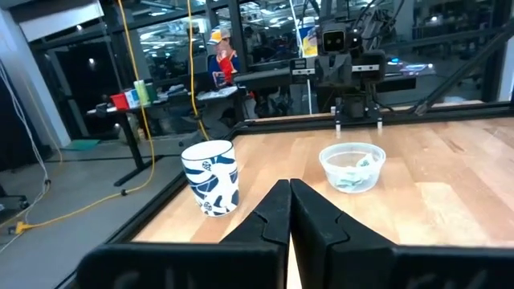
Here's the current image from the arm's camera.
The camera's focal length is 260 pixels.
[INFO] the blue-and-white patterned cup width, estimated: 75 mm
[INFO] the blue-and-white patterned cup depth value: 384 mm
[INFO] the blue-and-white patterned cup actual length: 125 mm
